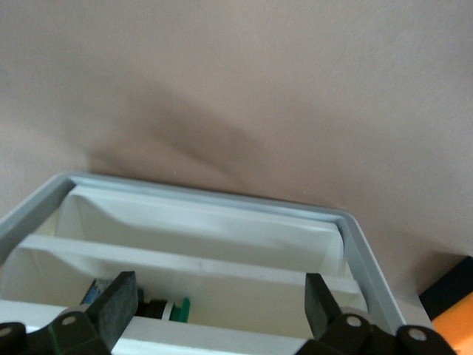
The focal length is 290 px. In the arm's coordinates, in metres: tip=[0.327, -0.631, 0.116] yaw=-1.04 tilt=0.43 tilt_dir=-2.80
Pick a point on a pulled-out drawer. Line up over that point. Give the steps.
Pulled-out drawer: pixel (347, 229)
Spot straight below the gripper: (238, 181)
Gap right in the picture ≈ 0.102 m
Gap up in the picture ≈ -0.034 m
Picture right, in the arm's axes = (cos(yaw), sin(yaw)) = (cos(-1.04), sin(-1.04)) = (0.506, -0.862)
Picture up, in the arm's axes = (-sin(yaw), cos(yaw)) = (0.862, 0.506)
Move = gap right * picture right + gap up * picture up = 0.102 * (0.506, -0.862) + (-0.034) * (0.862, 0.506) = (0.022, -0.105) m
Goal = tip + move = (0.327, -0.631) + (0.022, -0.105) = (0.349, -0.736) m
Length of the move = sqrt(0.022^2 + (-0.105)^2) = 0.107 m
Lined up before moving (within 0.02 m)? 0.107 >= 0.02, so no
